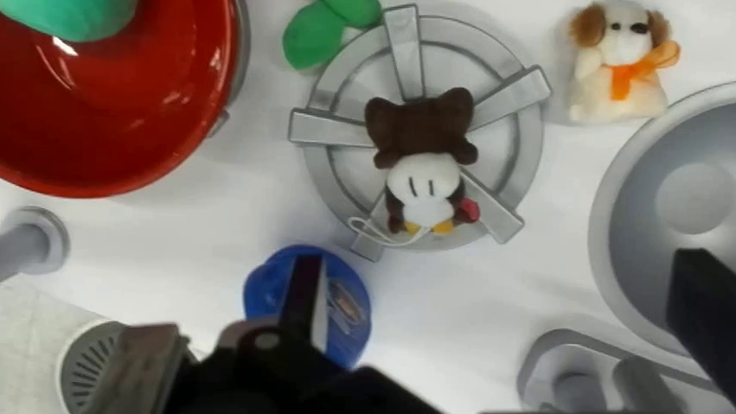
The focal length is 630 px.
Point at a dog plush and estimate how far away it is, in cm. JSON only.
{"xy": [623, 41], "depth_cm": 31.9}
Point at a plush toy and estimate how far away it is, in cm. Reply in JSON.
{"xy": [415, 130], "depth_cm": 32.6}
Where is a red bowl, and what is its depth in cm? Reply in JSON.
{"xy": [80, 117], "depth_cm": 36.8}
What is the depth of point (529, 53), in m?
0.358
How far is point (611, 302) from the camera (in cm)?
38.3
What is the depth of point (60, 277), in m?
0.423
